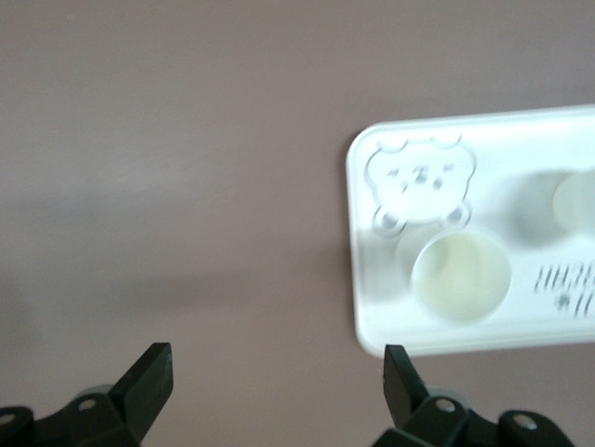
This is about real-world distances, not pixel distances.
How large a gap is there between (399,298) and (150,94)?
0.994ft

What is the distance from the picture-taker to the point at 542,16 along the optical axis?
31.8cm

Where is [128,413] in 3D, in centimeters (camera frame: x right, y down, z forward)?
(-5.5, 5.9, 11.5)

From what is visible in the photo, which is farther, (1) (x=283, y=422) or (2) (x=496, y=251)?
(1) (x=283, y=422)

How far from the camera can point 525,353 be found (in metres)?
0.37

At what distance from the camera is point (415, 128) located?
329 mm

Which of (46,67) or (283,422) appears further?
(283,422)

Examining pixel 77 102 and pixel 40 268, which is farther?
pixel 40 268

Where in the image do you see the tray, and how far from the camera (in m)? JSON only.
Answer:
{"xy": [373, 279], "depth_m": 0.350}

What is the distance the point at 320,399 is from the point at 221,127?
0.948ft

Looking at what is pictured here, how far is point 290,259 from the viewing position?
1.150ft

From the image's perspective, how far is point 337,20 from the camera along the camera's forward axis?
0.32 m

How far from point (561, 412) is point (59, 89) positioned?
0.59 metres

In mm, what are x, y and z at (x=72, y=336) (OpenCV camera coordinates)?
(-231, 110, 362)

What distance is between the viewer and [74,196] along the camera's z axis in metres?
0.34

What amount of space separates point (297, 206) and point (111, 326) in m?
0.22

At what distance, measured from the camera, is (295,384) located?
37.0 cm

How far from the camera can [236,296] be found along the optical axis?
35.6cm
